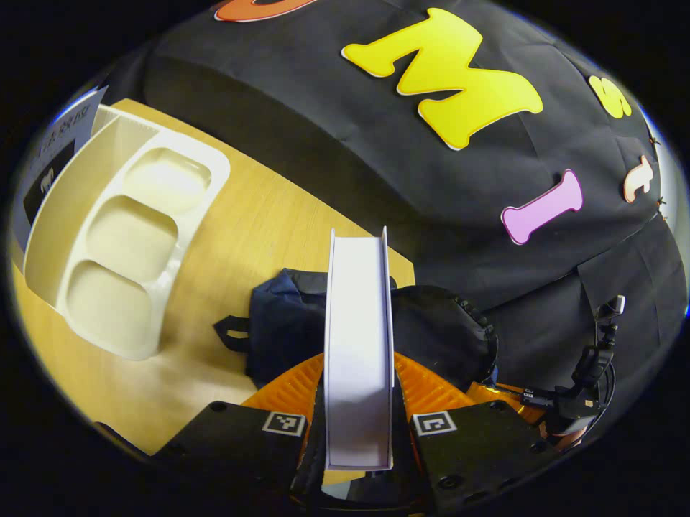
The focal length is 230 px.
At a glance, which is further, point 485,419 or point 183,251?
point 183,251

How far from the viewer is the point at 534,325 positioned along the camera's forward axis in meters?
0.600

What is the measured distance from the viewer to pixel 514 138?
12.76 inches

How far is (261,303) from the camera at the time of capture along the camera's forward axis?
33.7 cm

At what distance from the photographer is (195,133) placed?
14.19 inches

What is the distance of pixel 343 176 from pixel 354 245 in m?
0.406

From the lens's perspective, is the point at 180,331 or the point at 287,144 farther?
the point at 287,144

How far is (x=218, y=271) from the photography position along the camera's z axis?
330 mm

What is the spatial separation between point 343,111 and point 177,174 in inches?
12.65

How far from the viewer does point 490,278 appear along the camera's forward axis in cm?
60.1

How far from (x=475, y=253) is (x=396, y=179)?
14.70 inches

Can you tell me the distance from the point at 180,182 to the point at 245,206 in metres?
0.249

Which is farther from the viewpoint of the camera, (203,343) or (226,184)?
(226,184)

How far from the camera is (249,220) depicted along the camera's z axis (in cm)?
41.0

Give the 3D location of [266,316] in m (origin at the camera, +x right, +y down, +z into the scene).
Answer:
(-0.123, 0.100, 0.332)

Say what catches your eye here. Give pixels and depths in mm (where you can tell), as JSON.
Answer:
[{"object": "dark blue schoolbag", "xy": [277, 323], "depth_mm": 337}, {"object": "cream plastic bookshelf", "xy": [119, 237]}, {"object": "light wood table", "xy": [249, 230], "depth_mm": 401}, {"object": "white book", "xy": [359, 345], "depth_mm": 107}]

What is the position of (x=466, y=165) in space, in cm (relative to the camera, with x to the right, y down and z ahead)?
(26.6, -23.9, 42.2)

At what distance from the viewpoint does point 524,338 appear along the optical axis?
63.0 centimetres
